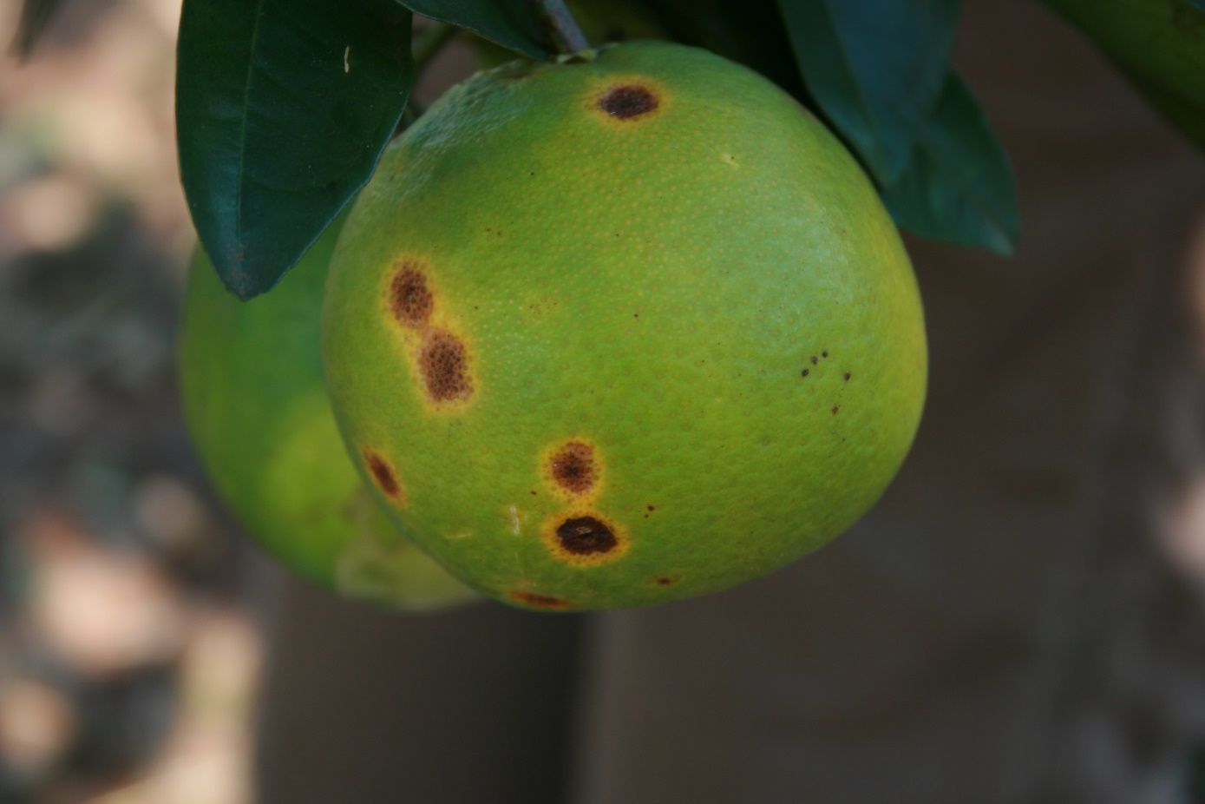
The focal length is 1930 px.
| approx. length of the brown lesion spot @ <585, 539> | 11 millimetres |
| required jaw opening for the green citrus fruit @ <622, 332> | 79 millimetres |
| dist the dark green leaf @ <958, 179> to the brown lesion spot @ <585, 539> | 102 millimetres |
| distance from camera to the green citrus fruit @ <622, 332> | 246 millimetres |
